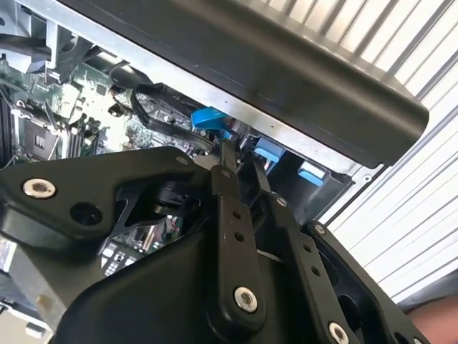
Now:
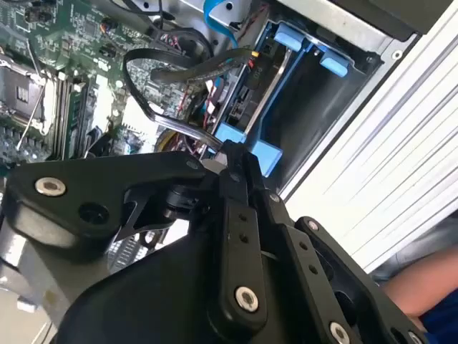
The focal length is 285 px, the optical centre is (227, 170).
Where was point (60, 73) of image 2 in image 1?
[73, 128]
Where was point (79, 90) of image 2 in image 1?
[89, 143]
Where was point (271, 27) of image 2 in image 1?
[252, 139]
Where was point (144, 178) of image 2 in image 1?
on the gripper
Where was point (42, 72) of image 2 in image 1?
[57, 123]
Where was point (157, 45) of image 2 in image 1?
[162, 108]
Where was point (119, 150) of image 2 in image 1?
hidden
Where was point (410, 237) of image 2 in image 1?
[410, 290]
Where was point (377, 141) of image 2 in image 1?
[374, 200]
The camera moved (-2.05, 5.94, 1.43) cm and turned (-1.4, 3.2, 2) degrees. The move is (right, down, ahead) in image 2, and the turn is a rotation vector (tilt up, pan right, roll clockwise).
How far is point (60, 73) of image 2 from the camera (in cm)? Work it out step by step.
Same point in image 1: (73, 128)
Lens distortion: small
Without the rotation = (73, 128) rotated by (1.4, -3.2, -2) degrees = (50, 125)
Shift in y = 125 - 73 = 52 px
Pixels from centre = 125 - 170 = -45 px
Depth = (focal length * move down - pixels from centre * move ahead) / shift = (285 * 5.94 - (-45) * 1.43) / 52 = (1692.9 - (-64.35)) / 52 = 1757.25 / 52 = 33.8 cm
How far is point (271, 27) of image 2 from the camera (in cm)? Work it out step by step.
Same point in image 1: (252, 139)
Lens distortion: small
Without the rotation = (252, 139) rotated by (1.4, -3.2, -2) degrees = (235, 131)
Shift in y = 131 - 27 = 104 px
Pixels from centre = 131 - 170 = -39 px
Depth = (focal length * move down - pixels from centre * move ahead) / shift = (285 * 5.94 - (-39) * 1.43) / 104 = (1692.9 - (-55.77)) / 104 = 1748.67 / 104 = 16.8 cm
